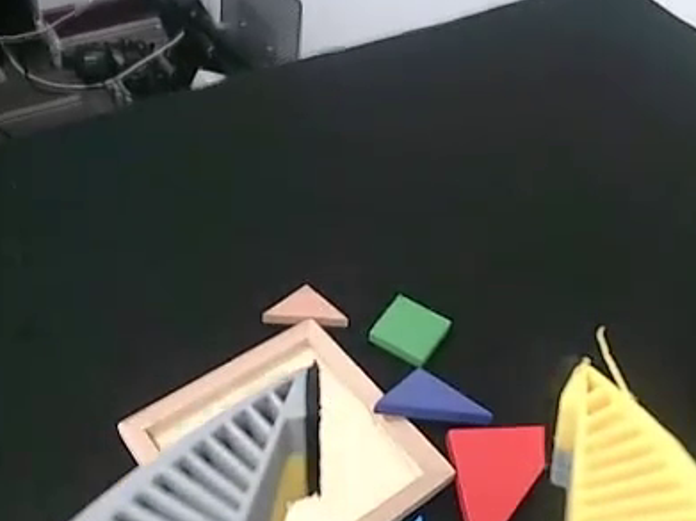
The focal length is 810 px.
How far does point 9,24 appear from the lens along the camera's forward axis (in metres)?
1.866

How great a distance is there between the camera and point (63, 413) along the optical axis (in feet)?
1.395

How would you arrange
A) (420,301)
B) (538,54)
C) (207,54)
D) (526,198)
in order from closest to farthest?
(420,301)
(526,198)
(538,54)
(207,54)

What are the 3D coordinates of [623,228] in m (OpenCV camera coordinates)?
(0.191, -0.022, 0.560)

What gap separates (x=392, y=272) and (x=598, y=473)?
412 mm

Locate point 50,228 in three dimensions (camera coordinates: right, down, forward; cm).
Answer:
(-18.8, -2.0, 51.4)

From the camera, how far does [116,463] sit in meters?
0.408

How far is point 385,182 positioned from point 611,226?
0.160 meters

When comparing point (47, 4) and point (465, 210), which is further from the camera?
point (47, 4)

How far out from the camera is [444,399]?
17.38 inches

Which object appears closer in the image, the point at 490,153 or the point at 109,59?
the point at 490,153

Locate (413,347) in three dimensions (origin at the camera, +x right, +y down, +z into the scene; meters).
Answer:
(0.038, 0.050, 0.462)

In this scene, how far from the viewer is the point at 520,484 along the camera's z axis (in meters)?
0.416

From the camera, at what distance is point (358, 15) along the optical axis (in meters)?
1.297

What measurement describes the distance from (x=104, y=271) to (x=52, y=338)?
5.5cm

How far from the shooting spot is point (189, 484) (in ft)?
0.324

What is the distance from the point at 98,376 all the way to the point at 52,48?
163.6 cm

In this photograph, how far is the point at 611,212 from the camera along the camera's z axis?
569 millimetres

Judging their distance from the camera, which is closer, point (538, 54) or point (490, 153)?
point (490, 153)

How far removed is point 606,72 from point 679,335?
0.285m

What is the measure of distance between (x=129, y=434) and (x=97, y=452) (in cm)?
1.7

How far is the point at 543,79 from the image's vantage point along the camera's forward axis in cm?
67.9

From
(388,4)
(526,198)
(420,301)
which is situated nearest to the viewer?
(420,301)
